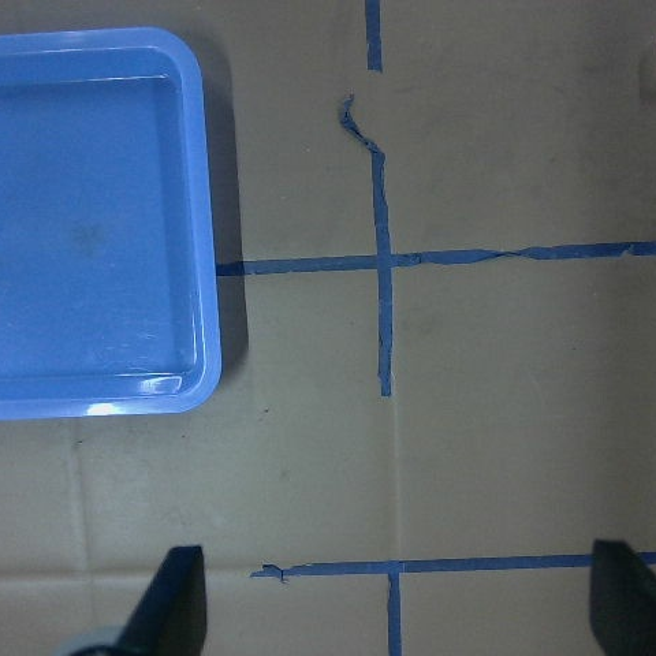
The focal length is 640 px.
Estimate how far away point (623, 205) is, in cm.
46.1
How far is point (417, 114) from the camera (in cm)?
45.6
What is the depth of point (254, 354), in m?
0.48
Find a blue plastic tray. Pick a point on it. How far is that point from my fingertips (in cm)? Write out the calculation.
Where the fingertips would meet: pixel (393, 557), depth ~ 16.0 cm
Blue plastic tray: pixel (63, 286), depth ~ 47.7 cm
Ahead = object depth - fingertip depth = 47.7 - 16.0 = 31.7 cm
Right of the fingertips ~ -22.5 cm
Down from the fingertips ~ -8.9 cm
Straight-line distance = sqrt(ahead**2 + right**2 + down**2) = sqrt(31.7**2 + (-22.5)**2 + (-8.9)**2) = 39.9 cm
